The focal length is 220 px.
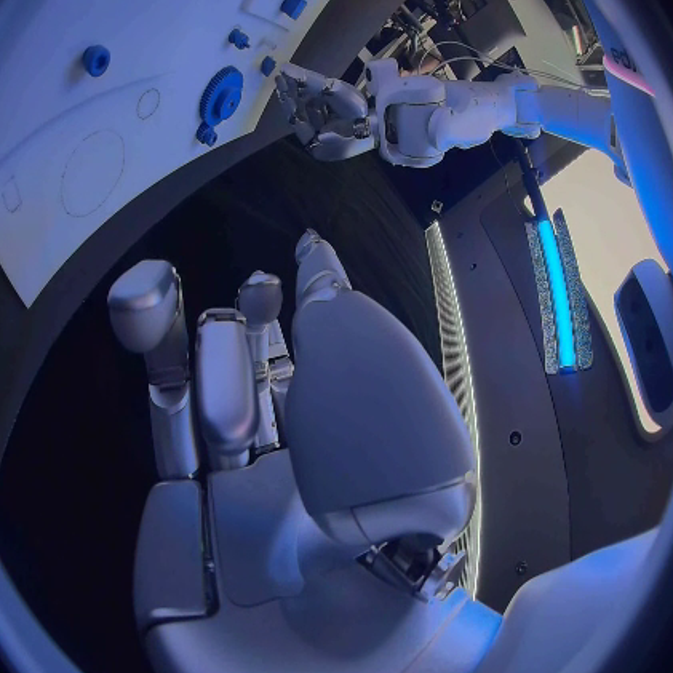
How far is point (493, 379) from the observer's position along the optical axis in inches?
47.43

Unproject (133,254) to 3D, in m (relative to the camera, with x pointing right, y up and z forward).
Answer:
(-0.271, 0.084, 0.198)

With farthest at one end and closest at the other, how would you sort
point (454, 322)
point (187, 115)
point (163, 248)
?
point (454, 322), point (163, 248), point (187, 115)

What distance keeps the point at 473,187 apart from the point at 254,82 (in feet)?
9.003

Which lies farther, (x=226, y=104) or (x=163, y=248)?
(x=163, y=248)

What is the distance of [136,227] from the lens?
18.5cm

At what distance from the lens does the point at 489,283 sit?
1.475 meters

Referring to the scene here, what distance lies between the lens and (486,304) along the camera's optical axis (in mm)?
1442

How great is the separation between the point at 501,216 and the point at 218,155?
7.525ft

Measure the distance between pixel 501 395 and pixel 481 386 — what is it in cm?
14.4

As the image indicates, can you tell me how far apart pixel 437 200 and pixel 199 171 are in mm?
2583

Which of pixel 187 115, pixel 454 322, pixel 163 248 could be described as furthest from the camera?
pixel 454 322

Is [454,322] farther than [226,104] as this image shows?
Yes

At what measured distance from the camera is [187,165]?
0.727 feet

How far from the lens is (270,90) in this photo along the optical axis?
246 millimetres

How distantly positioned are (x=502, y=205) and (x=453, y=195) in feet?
2.082

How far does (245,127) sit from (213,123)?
0.132m

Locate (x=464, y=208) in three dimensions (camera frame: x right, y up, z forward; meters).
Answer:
(1.455, 1.112, 2.020)

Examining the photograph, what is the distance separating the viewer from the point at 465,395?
128.9cm

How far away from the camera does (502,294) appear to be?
4.447ft

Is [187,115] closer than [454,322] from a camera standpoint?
Yes

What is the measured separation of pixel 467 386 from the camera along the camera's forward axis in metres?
1.314

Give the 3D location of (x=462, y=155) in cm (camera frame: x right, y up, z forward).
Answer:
(148.2, 160.5, 189.2)
